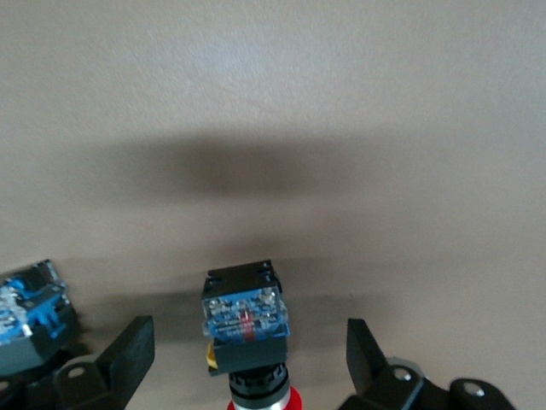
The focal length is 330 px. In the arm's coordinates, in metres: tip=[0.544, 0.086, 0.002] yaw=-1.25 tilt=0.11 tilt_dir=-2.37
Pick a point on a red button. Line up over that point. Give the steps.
Red button: at (247, 329)
Where the gripper would land: (253, 326)
Offset right in the picture: about -0.002 m
Offset up in the picture: about 0.012 m
Picture right, in the arm's axes = (cos(yaw), sin(yaw)) = (cos(-1.25), sin(-1.25)) = (0.315, -0.949)
Picture up, in the arm's axes = (-sin(yaw), cos(yaw)) = (0.949, 0.315)
Move = offset right * picture right + offset up * picture up = -0.002 * (0.315, -0.949) + 0.012 * (0.949, 0.315) = (0.011, 0.006) m
New position = tip + move = (0.544, 0.086) + (0.011, 0.006) = (0.555, 0.092) m
Distance to move = sqrt(0.011^2 + 0.006^2) = 0.013 m
Lined up to begin with (within 0.02 m)? 0.013 < 0.02, so yes
